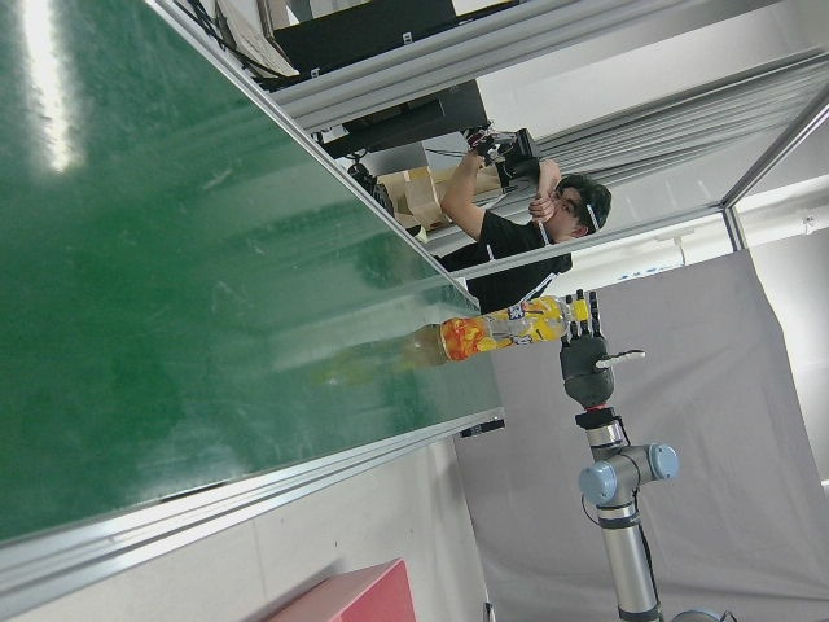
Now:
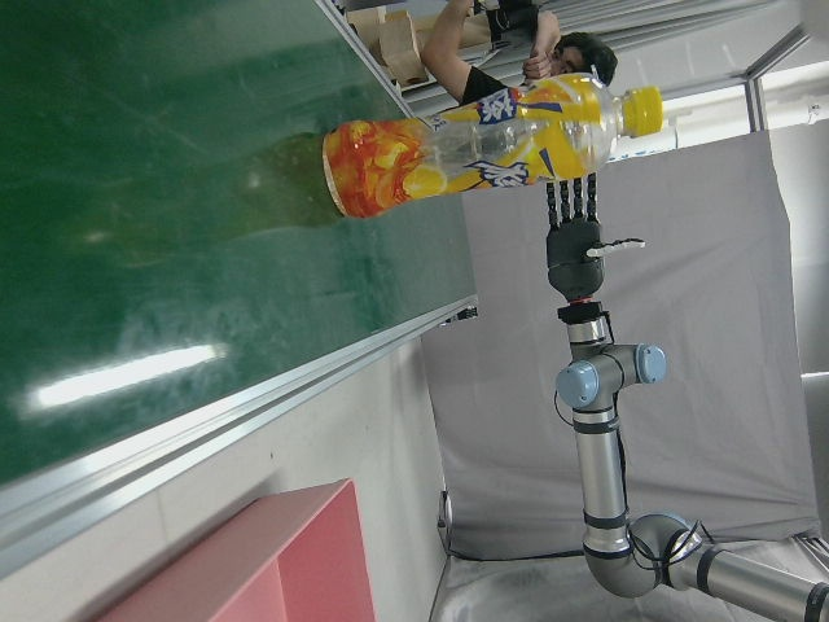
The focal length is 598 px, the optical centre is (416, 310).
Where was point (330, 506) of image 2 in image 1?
[386, 578]
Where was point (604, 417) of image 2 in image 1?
[625, 513]
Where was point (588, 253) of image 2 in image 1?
[597, 365]
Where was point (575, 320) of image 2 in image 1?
[592, 425]
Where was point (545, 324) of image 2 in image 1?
[568, 432]
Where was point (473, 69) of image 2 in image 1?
[487, 212]
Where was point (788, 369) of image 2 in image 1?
[803, 463]
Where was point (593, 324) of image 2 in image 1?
[609, 428]
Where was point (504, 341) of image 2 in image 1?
[532, 450]
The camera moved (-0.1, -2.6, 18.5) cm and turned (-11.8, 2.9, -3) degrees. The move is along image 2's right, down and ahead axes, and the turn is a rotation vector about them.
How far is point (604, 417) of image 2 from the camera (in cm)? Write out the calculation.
In image 1: (625, 513)
Lens distortion: small
With the camera's turn undone = (625, 513) rotated by (11.8, -2.9, 3) degrees = (576, 390)
Parallax in x = 576 - 604 = -28 px
Pixels from centre = 576 - 416 = 160 px
Depth = (focal length * move right - pixels from centre * move ahead) / parallax = (598 * (-0.1) - 160 * 18.5) / (-28) = (-59.8 - 2960) / (-28) = -3019.8 / (-28) = 107.9 cm
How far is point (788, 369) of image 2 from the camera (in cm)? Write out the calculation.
In image 1: (803, 463)
Lens distortion: small
With the camera's turn undone = (803, 463) rotated by (11.8, -2.9, 3) degrees = (745, 352)
Parallax in x = 745 - 788 = -43 px
Pixels from centre = 745 - 416 = 329 px
Depth = (focal length * move right - pixels from centre * move ahead) / parallax = (598 * (-0.1) - 329 * 18.5) / (-43) = (-59.8 - 6086.5) / (-43) = -6146.3 / (-43) = 142.9 cm
